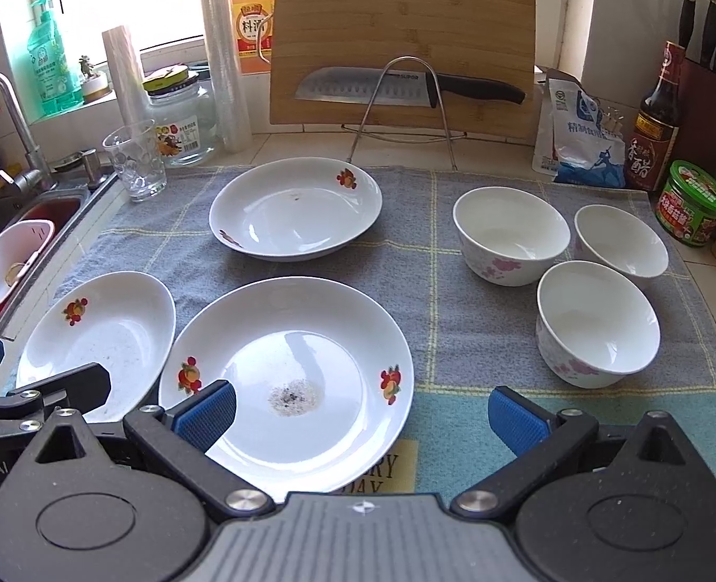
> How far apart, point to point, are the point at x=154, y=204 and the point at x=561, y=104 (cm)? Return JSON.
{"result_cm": 57.3}
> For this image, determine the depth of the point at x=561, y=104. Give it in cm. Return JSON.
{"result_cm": 44.7}
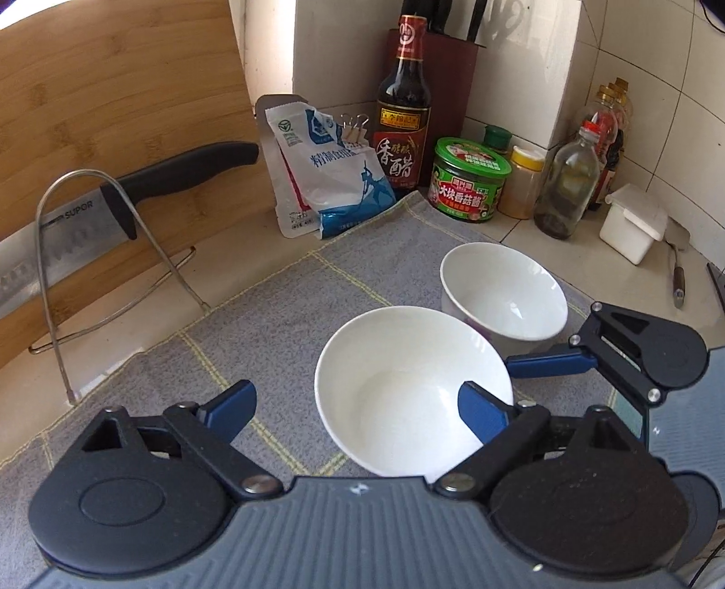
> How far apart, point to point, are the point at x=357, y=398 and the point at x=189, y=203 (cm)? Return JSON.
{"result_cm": 19.0}
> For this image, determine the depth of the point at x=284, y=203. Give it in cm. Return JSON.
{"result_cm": 34.3}
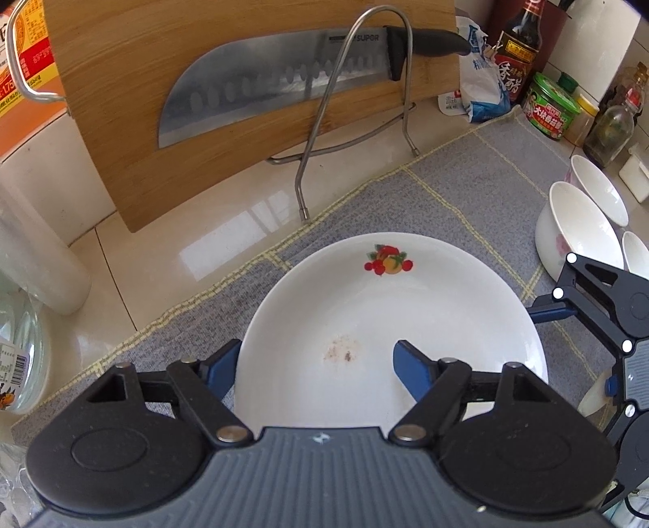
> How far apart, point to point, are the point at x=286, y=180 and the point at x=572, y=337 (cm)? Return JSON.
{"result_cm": 28.9}
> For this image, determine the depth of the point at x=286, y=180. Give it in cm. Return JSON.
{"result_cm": 24.0}
